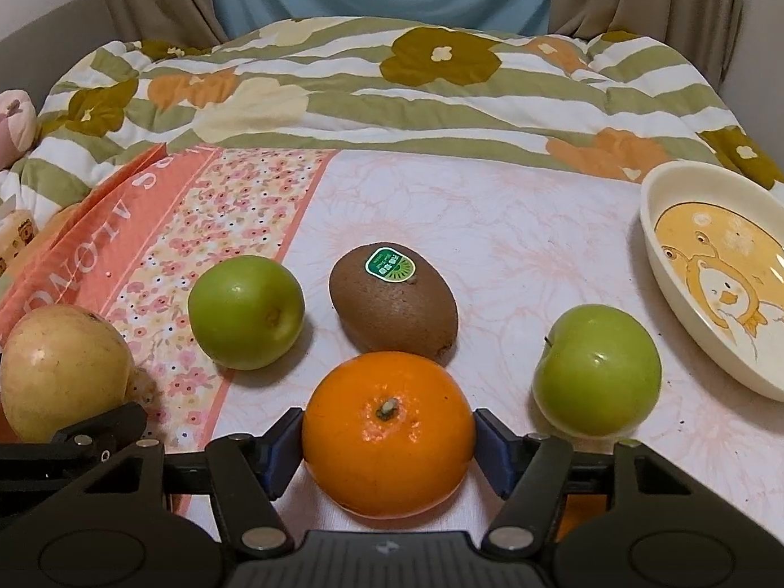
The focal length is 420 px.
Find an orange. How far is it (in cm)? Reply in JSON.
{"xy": [387, 429], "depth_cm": 11.5}
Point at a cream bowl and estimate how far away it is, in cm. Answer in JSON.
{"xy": [741, 271], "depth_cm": 20.9}
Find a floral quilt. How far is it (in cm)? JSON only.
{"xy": [616, 105], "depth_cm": 64.7}
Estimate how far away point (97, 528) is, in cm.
5.0
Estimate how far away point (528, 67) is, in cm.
68.3
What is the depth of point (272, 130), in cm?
69.7
